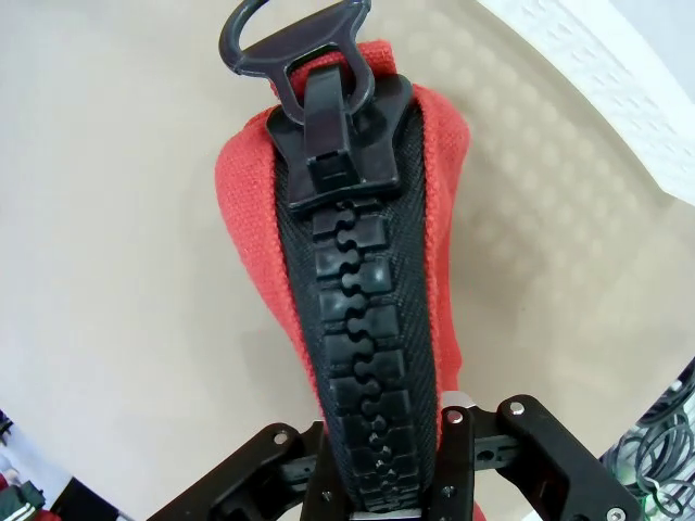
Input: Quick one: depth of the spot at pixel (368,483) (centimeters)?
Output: 7.5
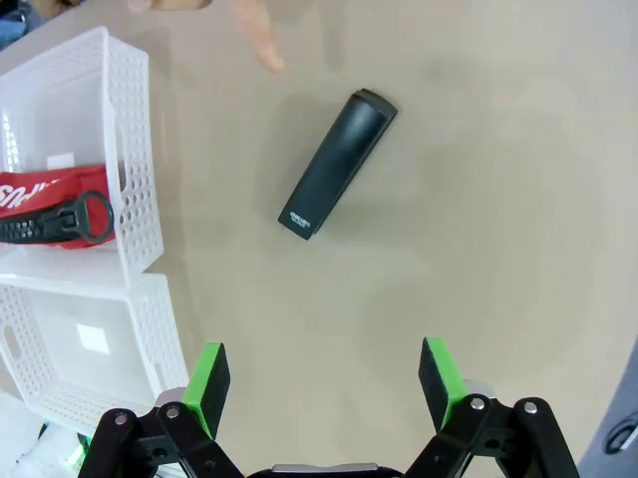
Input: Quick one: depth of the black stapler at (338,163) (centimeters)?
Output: 23.0
